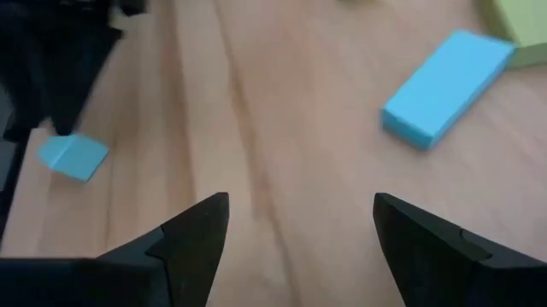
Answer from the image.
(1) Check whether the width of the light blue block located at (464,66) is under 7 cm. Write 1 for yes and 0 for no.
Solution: 1
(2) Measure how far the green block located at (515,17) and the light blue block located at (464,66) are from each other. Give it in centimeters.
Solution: 3.6 cm
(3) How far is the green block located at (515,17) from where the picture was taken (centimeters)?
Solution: 13.6 cm
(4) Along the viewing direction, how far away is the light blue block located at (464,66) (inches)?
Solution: 5.3 in
